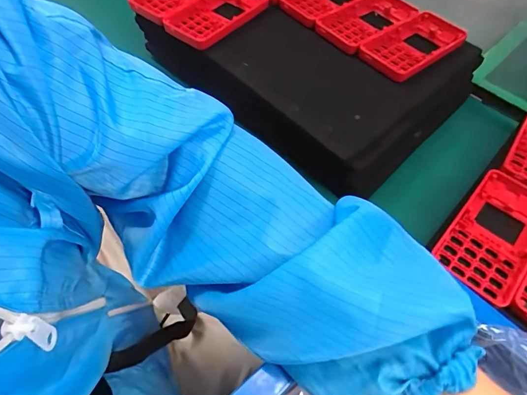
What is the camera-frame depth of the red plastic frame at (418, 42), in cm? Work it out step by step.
Opposite edges: (357, 54), (466, 35)
Real size across the view ≈ 12.4 cm
Apparent size = √((466 − 357)² + (54 − 35)²) = 111 px
Focal length ≈ 370 px
Depth = focal length × real size ÷ apparent size = 370 × 12.4 ÷ 111 = 41.3 cm
